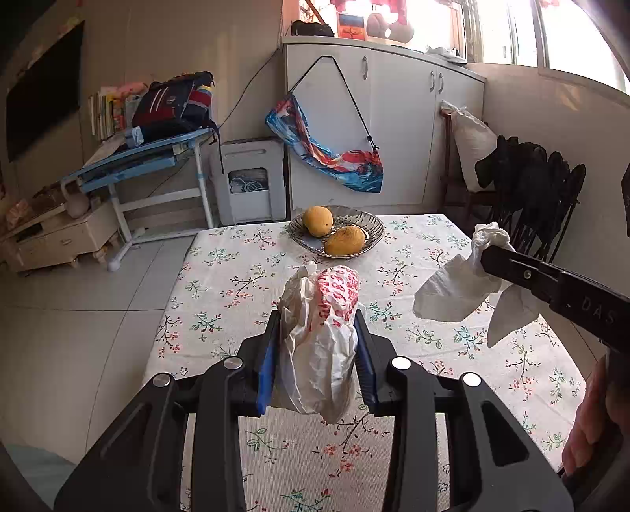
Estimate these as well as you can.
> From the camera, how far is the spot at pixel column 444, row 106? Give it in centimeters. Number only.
100.9
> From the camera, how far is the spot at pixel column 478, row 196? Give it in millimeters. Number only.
1013
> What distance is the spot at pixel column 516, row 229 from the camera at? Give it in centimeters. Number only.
89.0
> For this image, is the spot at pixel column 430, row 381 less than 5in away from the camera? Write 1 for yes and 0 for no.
1
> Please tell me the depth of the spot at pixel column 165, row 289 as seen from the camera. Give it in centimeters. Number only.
91.4
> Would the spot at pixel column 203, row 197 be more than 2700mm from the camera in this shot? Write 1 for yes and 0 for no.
0
